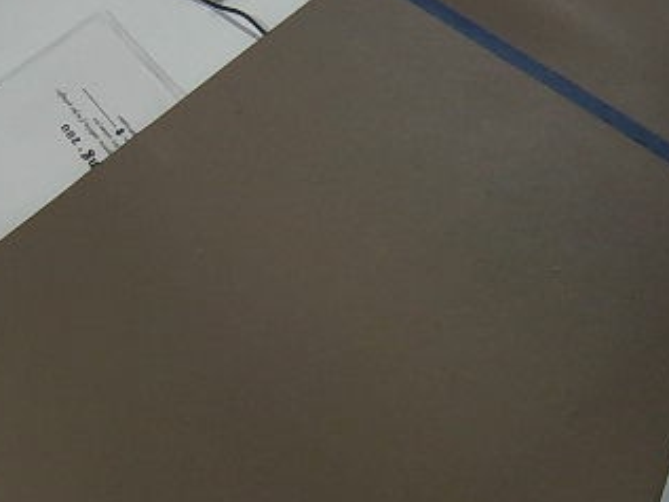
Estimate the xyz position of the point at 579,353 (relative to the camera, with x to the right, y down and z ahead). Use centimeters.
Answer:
(11.9, 5.1, 49.0)

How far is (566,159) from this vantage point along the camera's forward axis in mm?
557

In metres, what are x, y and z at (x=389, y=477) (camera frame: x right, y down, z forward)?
(0.027, 0.109, 0.470)

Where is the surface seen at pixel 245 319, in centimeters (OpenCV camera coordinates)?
(-4.8, 3.7, 53.5)

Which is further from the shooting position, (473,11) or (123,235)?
(473,11)

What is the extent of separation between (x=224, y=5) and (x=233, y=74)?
218mm

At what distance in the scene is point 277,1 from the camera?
0.83 meters

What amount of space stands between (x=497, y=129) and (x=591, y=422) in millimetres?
187

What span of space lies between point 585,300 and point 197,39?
0.44m

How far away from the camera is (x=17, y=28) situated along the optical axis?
2.865ft

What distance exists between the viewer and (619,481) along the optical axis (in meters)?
0.45

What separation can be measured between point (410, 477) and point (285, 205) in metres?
0.18

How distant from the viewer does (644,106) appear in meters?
0.57

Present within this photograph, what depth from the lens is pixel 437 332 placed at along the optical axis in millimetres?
510

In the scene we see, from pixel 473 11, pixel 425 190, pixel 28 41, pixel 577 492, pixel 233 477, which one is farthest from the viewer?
pixel 28 41

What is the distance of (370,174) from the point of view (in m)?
0.58

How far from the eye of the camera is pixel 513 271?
1.716 ft

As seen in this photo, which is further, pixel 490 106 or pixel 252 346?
pixel 490 106

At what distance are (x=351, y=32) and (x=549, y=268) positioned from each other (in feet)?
0.71

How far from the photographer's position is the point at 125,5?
0.86 m

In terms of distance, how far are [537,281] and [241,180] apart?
0.18m

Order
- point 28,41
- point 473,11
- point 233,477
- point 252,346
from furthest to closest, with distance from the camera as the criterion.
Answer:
point 28,41
point 473,11
point 252,346
point 233,477

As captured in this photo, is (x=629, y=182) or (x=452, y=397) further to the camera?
(x=629, y=182)
